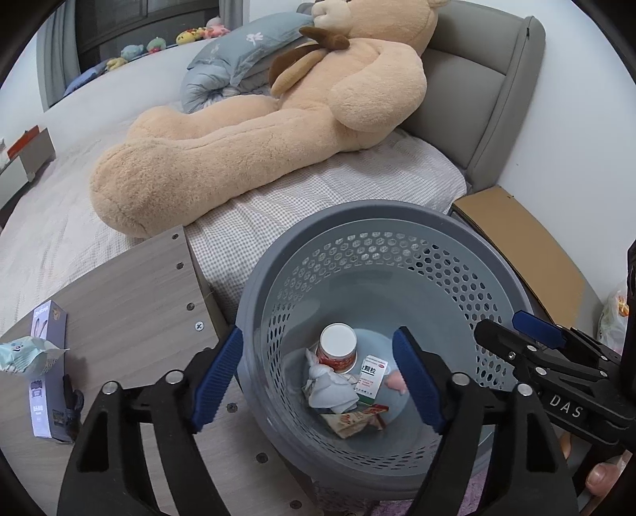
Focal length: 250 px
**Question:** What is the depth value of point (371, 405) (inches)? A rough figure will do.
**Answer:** About 13 in.

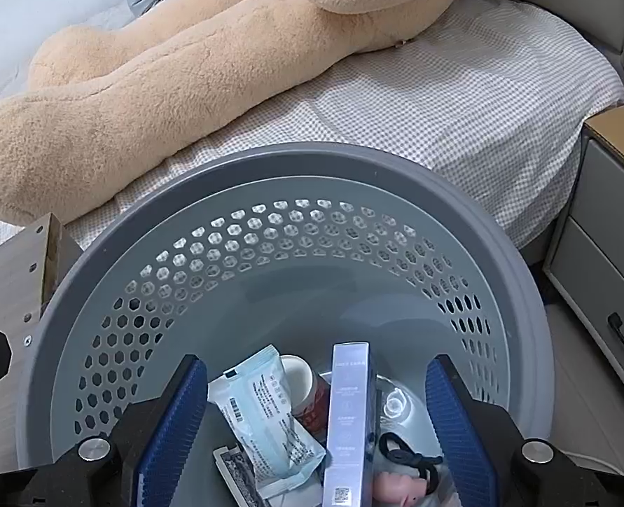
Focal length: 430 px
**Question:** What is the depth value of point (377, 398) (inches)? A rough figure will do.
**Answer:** About 15 in.

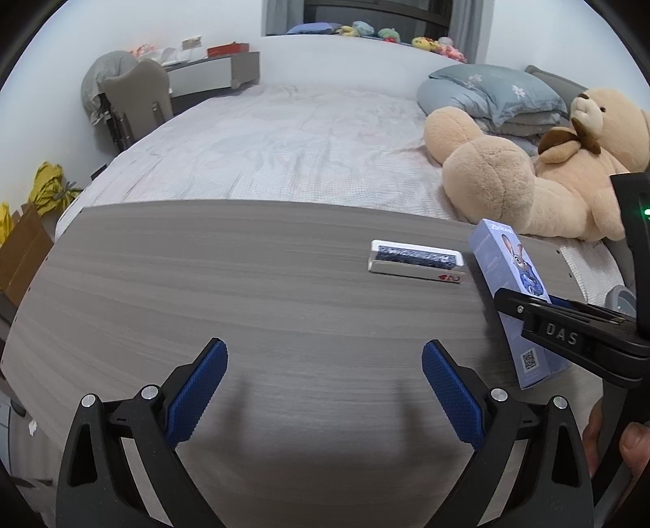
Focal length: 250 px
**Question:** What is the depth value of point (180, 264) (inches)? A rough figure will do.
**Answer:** About 8 in.

